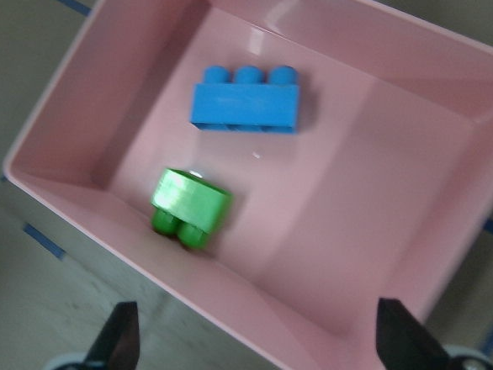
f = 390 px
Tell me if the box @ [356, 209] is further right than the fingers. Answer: yes
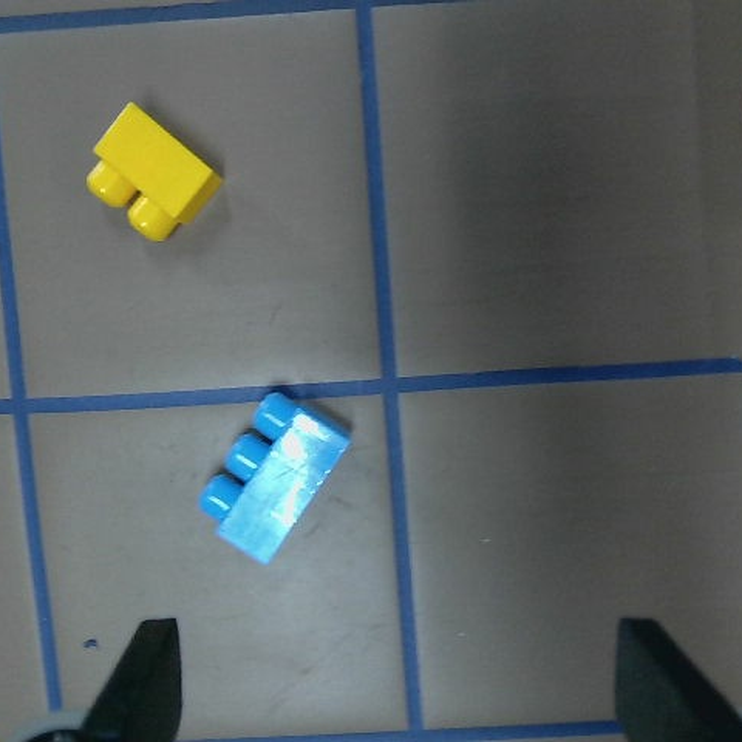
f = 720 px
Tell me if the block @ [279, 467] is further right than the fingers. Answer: no
